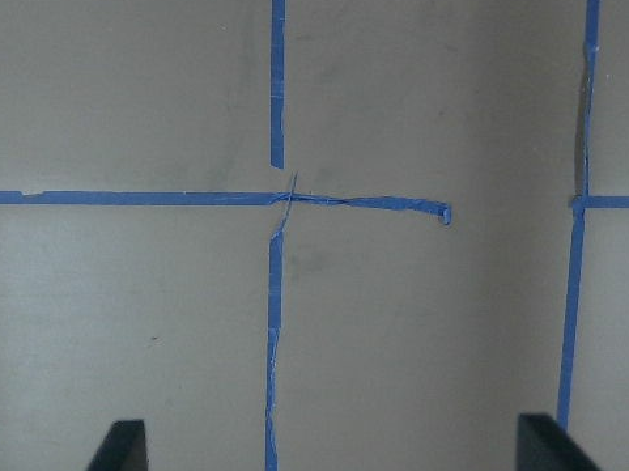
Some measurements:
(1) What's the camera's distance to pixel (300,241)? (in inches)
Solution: 18.1 inches
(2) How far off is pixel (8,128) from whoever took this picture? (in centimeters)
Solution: 42.5 centimeters
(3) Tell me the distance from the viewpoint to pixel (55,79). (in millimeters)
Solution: 423 millimeters
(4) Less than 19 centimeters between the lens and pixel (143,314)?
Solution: no
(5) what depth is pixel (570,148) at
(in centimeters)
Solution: 47.1 centimeters
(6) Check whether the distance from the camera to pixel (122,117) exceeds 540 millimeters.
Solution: no
